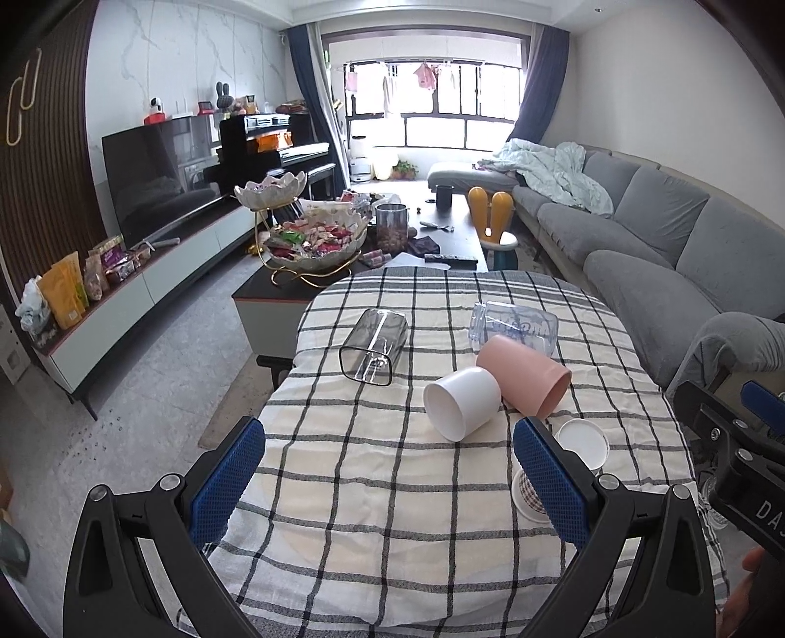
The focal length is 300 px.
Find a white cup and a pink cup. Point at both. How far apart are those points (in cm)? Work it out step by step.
White cup: pixel (464, 399), depth ≈ 28.0 cm
Pink cup: pixel (533, 382), depth ≈ 29.5 cm
Gap across the image ≈ 8.2 cm
Depth gap = 29.5 − 28.0 = 1.5 cm
Distance = √(gap across the image² + depth gap²) = √(8.2² + 1.5²) = 8.3 cm
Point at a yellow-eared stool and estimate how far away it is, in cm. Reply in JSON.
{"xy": [500, 242], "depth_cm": 139.2}
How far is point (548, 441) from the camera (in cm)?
8.6
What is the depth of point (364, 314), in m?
0.406
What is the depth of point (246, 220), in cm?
191.6
